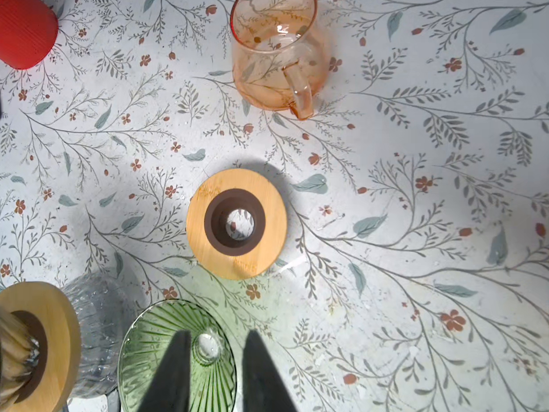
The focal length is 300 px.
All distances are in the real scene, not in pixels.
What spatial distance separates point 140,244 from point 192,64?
0.215 metres

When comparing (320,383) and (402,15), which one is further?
(402,15)

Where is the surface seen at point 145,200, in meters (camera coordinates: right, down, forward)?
(-0.152, -0.006, 0.330)

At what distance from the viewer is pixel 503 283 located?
0.285m

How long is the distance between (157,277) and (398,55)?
332 millimetres

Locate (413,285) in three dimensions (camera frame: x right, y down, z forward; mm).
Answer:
(114, 61, 290)

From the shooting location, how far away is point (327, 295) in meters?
0.296

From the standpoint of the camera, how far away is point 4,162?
0.362m

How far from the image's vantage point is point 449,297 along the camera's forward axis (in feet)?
0.940

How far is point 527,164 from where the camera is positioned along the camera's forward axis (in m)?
0.296

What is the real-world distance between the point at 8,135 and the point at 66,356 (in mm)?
351

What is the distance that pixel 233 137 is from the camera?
1.081 feet

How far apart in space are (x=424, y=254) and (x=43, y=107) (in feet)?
1.615

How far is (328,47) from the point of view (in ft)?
1.090

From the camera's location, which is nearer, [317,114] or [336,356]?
[336,356]

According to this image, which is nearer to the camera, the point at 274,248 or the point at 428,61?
the point at 274,248

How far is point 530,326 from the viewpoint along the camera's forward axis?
0.279m

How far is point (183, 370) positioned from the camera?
0.257 ft

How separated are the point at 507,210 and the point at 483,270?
51mm

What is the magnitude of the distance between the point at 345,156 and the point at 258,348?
0.827 ft

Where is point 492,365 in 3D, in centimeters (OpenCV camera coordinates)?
(16.0, 11.1, 27.7)
